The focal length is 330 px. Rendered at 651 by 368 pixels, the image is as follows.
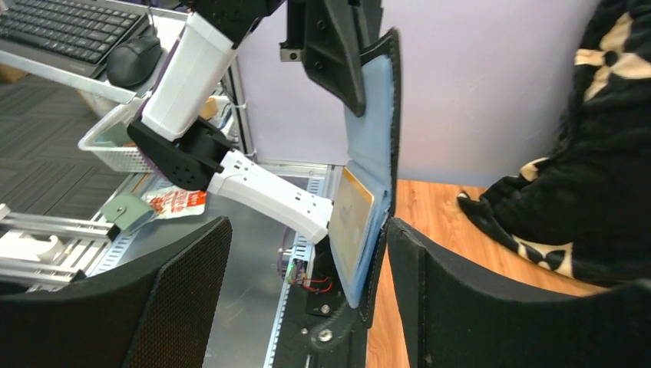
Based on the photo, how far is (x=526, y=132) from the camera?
721 mm

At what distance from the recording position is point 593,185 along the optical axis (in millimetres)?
549

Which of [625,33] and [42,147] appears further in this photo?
[42,147]

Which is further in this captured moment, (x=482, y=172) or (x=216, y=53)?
(x=482, y=172)

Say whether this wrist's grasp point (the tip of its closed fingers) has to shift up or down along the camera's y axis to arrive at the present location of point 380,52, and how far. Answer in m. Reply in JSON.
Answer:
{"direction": "up", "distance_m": 0.095}

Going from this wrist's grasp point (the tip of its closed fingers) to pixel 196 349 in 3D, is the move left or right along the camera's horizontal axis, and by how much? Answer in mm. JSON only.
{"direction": "left", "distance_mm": 36}

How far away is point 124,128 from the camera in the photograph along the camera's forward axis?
2.776 ft

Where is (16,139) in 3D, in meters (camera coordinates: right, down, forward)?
(-2.270, -0.320, 2.426)

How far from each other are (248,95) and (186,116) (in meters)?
0.363

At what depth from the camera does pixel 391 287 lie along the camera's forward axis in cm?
60.6

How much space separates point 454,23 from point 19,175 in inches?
105.87

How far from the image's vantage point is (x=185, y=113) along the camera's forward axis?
1.361 ft

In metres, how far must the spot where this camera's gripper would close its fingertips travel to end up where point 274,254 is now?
0.532

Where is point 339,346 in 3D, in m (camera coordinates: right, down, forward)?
(0.028, 0.264, 0.529)

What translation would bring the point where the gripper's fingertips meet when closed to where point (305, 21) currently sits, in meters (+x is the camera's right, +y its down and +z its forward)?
(-0.007, -0.137, 0.090)

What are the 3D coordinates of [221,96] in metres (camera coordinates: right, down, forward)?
(-0.271, -0.231, 0.885)

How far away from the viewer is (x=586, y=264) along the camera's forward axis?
0.583 metres

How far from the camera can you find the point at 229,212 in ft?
2.438

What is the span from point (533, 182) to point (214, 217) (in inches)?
25.95

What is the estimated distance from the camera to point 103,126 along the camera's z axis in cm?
82.3

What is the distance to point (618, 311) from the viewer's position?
0.038m

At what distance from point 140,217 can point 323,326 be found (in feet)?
1.482

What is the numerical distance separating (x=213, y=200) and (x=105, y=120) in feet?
1.202

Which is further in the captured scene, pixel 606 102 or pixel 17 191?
pixel 17 191

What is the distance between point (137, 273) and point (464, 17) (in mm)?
679

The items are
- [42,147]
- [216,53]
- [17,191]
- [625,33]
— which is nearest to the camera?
[216,53]

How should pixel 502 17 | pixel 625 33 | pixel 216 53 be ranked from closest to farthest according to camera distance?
pixel 216 53
pixel 625 33
pixel 502 17
